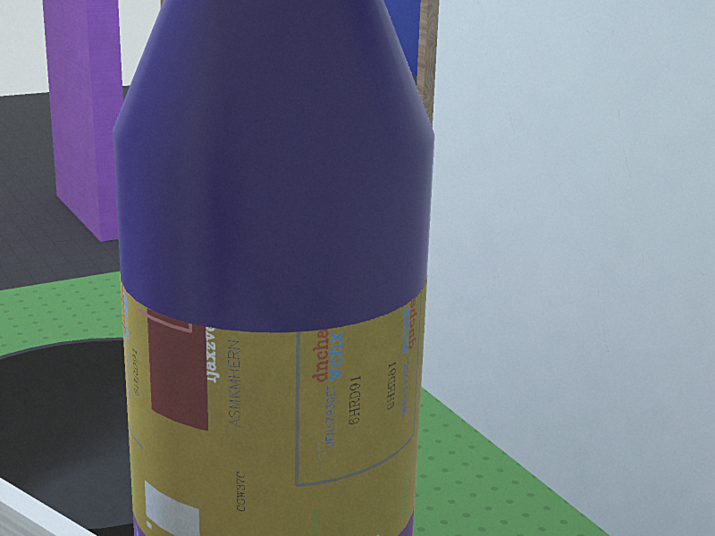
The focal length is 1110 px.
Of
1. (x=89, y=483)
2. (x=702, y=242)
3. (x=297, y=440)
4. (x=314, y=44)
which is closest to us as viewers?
(x=314, y=44)

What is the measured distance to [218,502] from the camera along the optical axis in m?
0.261

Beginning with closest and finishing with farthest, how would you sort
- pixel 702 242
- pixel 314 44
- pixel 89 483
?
pixel 314 44, pixel 89 483, pixel 702 242

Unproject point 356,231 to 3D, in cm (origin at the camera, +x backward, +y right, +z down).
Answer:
(-24.0, 0.0, -0.8)

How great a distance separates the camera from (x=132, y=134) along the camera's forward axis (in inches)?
9.59

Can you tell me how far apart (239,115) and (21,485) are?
0.881 ft

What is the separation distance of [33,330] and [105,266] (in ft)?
7.892

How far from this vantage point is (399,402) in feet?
0.878

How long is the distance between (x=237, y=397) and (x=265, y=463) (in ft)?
0.058

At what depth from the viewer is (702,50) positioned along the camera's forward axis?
0.539m

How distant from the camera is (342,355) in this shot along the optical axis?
249 mm

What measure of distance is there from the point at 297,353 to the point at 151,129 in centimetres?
5.8

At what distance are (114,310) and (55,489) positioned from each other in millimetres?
185

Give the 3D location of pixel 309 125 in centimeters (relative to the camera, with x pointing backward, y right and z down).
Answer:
(-23.1, -1.0, -3.0)

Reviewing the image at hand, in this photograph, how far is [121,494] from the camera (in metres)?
0.442

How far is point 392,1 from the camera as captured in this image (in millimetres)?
5361

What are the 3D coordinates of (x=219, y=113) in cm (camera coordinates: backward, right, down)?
(-23.1, -2.9, -3.2)

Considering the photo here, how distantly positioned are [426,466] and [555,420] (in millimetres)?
236

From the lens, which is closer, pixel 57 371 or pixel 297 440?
pixel 297 440

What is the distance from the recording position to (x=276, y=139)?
23.0 centimetres

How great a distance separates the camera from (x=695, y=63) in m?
0.544

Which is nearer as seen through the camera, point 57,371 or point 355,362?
point 355,362
